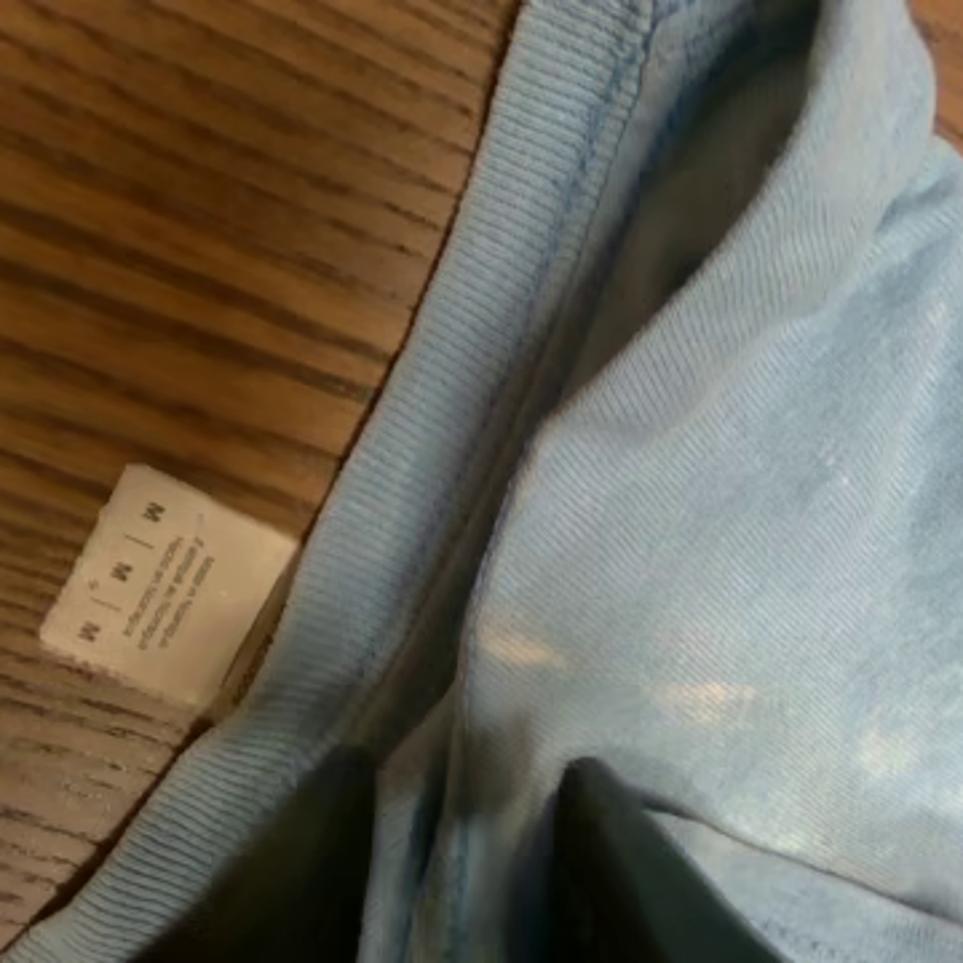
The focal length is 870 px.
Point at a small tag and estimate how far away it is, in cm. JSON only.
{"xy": [180, 565], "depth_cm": 11.1}
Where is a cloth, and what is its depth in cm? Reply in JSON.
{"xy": [769, 544], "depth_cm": 11.1}
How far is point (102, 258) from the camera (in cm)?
10.4
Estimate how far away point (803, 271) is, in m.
0.10
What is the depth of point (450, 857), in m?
0.10
